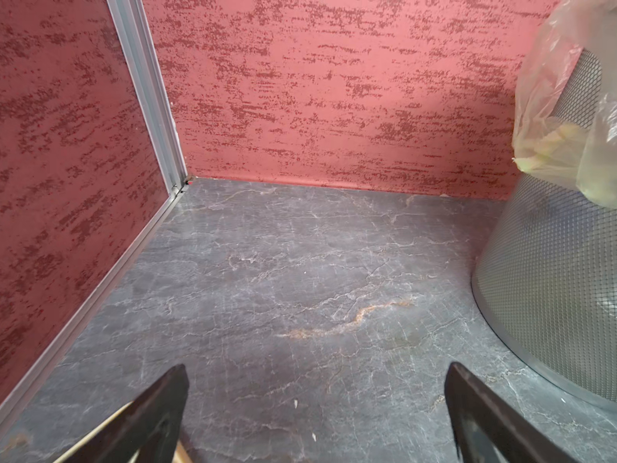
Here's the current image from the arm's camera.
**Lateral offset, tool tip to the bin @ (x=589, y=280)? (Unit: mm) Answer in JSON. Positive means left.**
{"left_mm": -232}

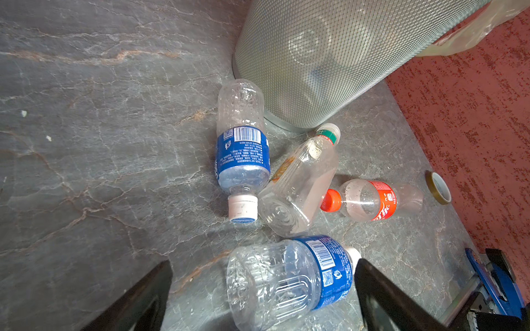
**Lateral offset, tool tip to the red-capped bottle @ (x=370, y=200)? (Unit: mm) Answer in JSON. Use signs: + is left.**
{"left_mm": -159}

